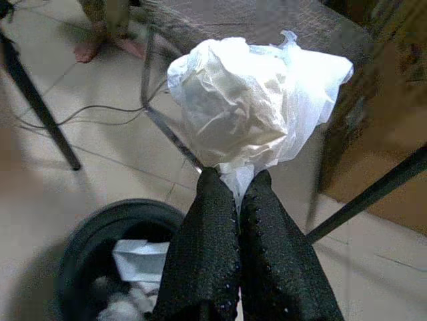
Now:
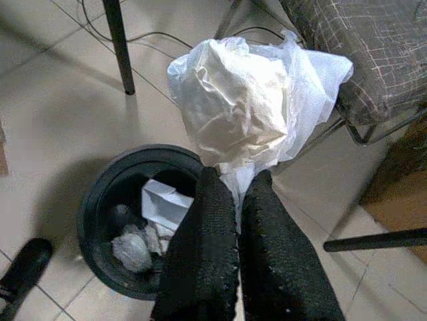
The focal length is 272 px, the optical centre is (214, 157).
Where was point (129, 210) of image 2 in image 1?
[107, 279]
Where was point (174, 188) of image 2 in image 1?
[145, 240]
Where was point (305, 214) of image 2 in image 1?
hidden
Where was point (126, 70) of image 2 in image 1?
[65, 146]
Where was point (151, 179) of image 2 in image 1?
[120, 240]
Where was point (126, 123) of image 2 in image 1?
[81, 197]
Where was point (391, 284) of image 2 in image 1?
[373, 252]
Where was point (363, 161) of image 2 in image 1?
[307, 154]
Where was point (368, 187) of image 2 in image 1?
[321, 175]
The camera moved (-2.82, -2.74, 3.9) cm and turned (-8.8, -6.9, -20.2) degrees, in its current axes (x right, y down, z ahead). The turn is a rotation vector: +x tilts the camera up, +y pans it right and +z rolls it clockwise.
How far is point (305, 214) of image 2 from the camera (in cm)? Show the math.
Match in image 1: hidden, so can't triangulate
Depth by eye ≈ 73.8 cm
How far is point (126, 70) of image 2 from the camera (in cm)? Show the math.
Match in image 1: (65, 146)
Lens distortion: small
With the camera's turn undone = (65, 146) rotated by (8.8, 6.9, 20.2) degrees = (120, 62)
Parallax in y = 62 - 70 = -8 px, too small to triangulate
Depth by eye ≈ 66.4 cm
